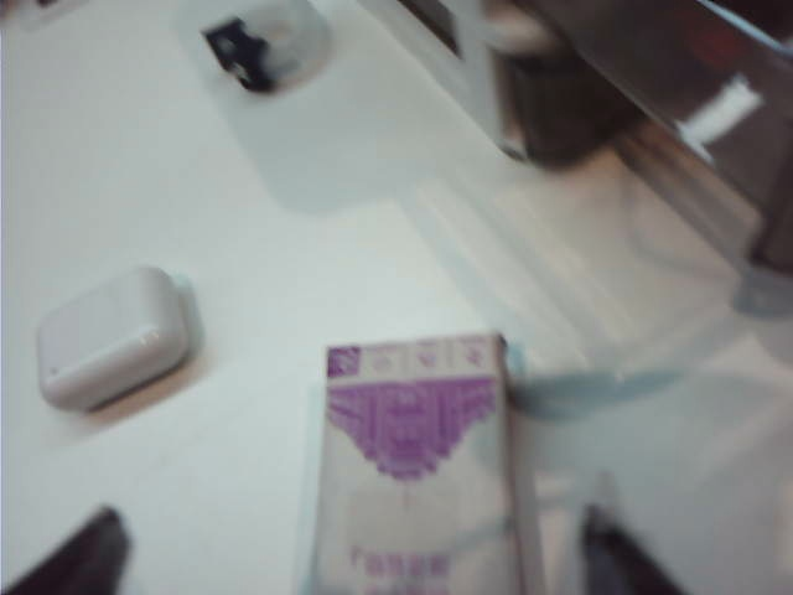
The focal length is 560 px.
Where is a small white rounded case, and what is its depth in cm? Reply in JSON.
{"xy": [115, 336], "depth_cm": 19.9}
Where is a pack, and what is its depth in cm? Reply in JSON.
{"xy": [420, 485], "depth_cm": 14.1}
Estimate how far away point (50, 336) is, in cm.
20.7
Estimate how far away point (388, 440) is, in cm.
14.8
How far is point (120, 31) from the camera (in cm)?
32.5
